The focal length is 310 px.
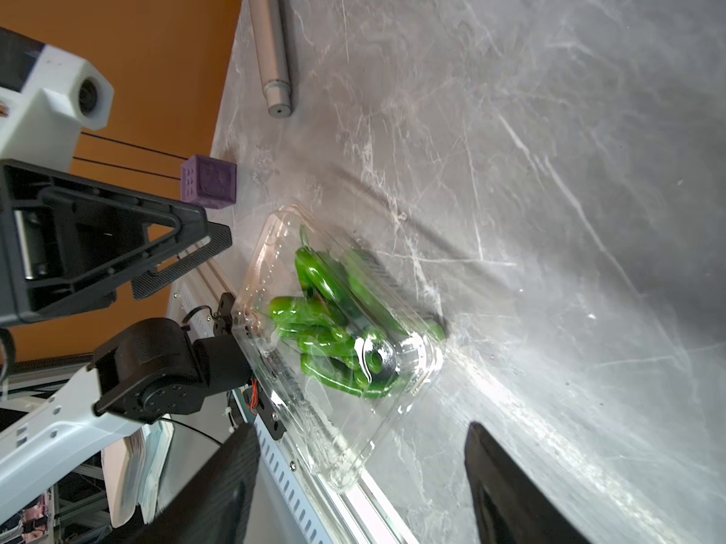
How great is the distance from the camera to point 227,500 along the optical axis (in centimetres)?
7.6

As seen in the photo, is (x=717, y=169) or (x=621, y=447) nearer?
(x=717, y=169)

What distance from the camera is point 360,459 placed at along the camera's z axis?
222 mm

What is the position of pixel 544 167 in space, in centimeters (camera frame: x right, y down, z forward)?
(10.7, -5.8, 18.2)

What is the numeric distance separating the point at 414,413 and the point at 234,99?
45.7 cm

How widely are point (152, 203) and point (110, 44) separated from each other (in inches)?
15.71

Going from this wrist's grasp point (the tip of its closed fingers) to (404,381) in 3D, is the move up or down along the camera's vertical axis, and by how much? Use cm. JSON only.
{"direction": "down", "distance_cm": 2.7}

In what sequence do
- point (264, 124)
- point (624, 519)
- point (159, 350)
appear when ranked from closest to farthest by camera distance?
1. point (624, 519)
2. point (159, 350)
3. point (264, 124)

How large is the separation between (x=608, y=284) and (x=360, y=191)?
190 millimetres

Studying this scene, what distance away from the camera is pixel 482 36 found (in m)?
0.206

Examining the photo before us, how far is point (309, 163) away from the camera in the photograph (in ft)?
1.070

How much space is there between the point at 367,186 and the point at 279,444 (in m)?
0.290

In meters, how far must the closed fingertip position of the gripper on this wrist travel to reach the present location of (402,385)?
0.139

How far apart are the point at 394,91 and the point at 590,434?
258 mm

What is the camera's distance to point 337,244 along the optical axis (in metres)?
0.286

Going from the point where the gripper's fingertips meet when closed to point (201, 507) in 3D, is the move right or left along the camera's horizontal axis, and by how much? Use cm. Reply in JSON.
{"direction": "left", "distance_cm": 3.3}

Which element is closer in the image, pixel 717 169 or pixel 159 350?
pixel 717 169

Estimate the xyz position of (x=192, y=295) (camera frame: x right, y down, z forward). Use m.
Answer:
(-0.303, 0.038, 0.538)

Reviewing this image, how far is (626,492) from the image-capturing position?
6.21 inches

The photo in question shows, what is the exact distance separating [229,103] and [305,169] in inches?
8.96

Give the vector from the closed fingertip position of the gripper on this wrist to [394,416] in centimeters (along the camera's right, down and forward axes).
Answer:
(2.6, 6.1, 15.4)

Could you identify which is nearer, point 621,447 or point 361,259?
point 621,447

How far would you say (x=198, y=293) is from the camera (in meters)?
0.519

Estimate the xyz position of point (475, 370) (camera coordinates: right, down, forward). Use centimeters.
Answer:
(7.5, 6.2, 20.8)

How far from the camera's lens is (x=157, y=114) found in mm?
454

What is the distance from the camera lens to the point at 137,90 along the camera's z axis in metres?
0.427

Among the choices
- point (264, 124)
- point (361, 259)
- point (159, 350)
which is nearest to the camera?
point (361, 259)
